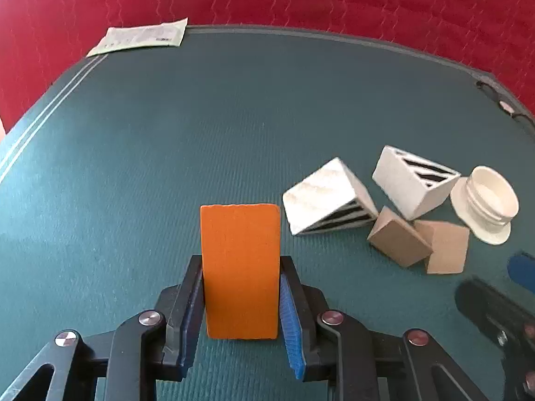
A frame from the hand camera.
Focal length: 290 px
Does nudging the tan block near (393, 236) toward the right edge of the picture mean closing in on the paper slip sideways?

no

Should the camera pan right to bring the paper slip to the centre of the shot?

no

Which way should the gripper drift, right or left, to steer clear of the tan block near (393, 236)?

left

